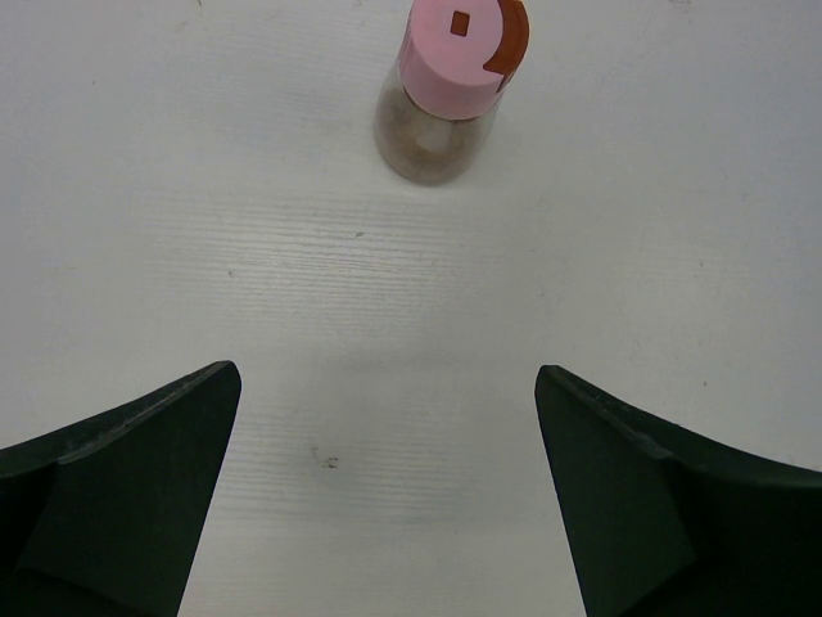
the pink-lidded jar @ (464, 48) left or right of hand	right
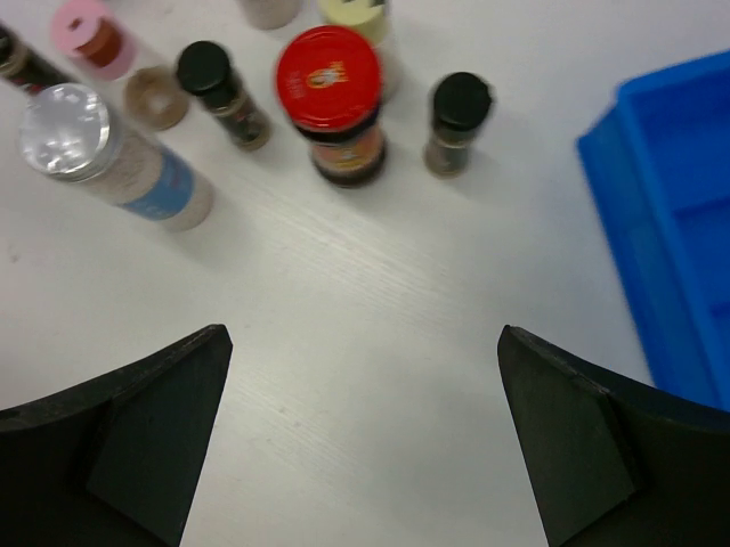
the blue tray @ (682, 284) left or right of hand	right
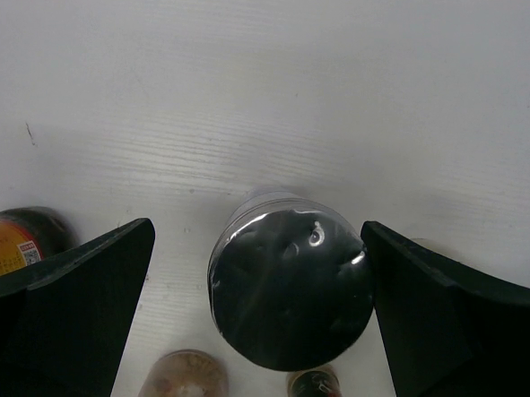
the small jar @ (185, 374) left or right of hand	left
